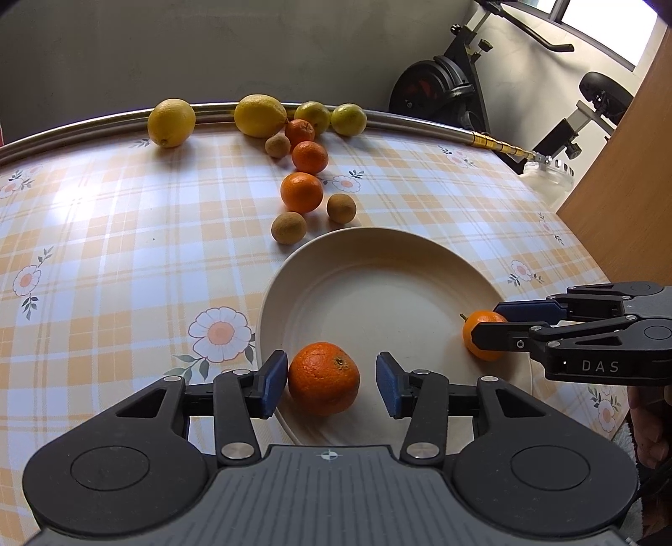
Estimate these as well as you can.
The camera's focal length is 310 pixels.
1. is the exercise bike at (441, 84) nearer to camera compared to the smooth orange at (482, 354)
Return a boolean.
false
2. Looking at this photo, what's the depth of the cream plate at (379, 268)? Give it in mm. A rough figure will do.
245 millimetres
3. Which one's further back, the rough-skinned orange at (324, 378) or the metal pole at (399, 122)?
the metal pole
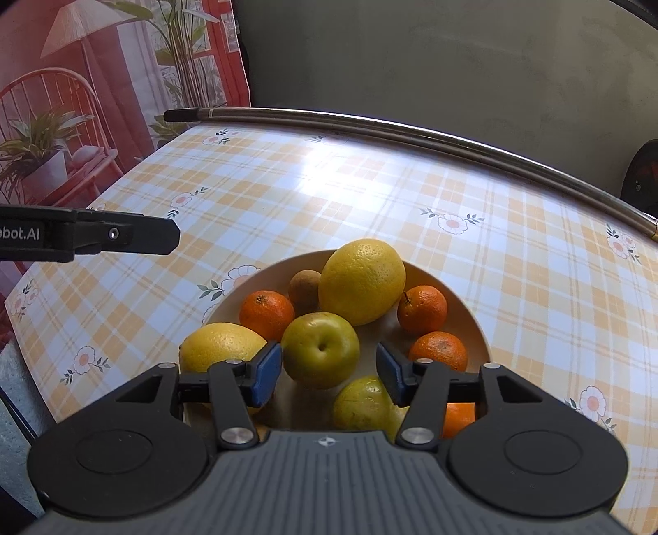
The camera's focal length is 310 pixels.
4. is the lemon-like fruit at (222, 348) nearer to camera compared to the spot at pixel (344, 30)
Return a boolean.
true
5. Looking at this photo, what's the depth of the whole bowl at (473, 321)? Give it in mm. A rough figure will do.
187 millimetres
6. Which one's further back, the spot at pixel (350, 409) or the spot at pixel (283, 220)?
the spot at pixel (283, 220)
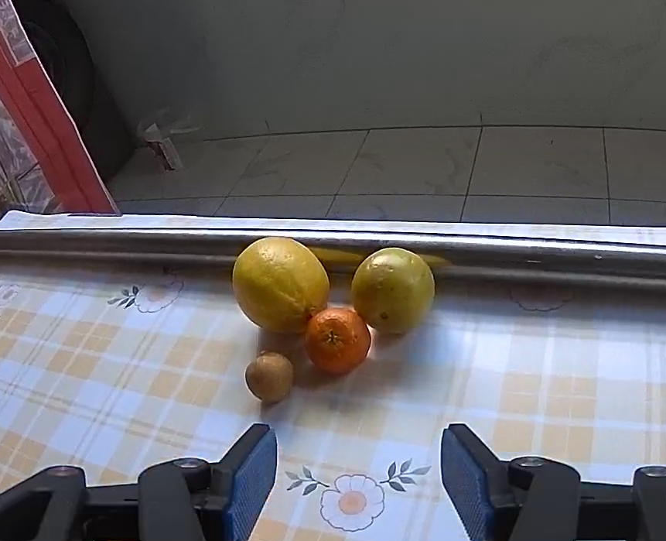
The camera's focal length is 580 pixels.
7. is the worktop at (629, 403) nearer to camera compared to the steel pole at (513, 256)
Return a boolean.
true
8. Looking at this photo, what's the depth of the spot at pixel (93, 83)? Give it in mm. A rough figure will do.
1536 millimetres
9. Which one's further back, the spot at pixel (504, 65) or the spot at pixel (665, 268)?
the spot at pixel (504, 65)
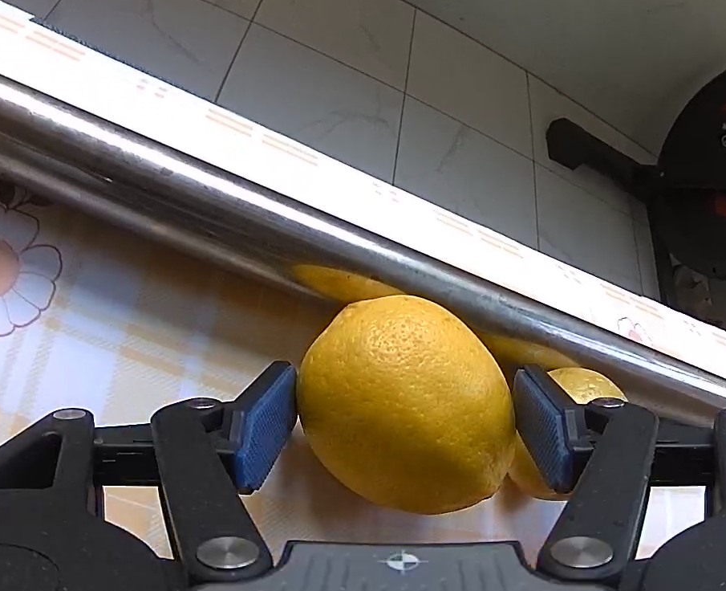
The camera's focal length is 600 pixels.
10. is the spot at pixel (279, 391) nearer to camera compared to the spot at pixel (142, 168)
Return a boolean.
true
11. Looking at this photo, what's the depth of the yellow lemon at (406, 402)? Give it in mm. A rough figure will do.
140 millimetres
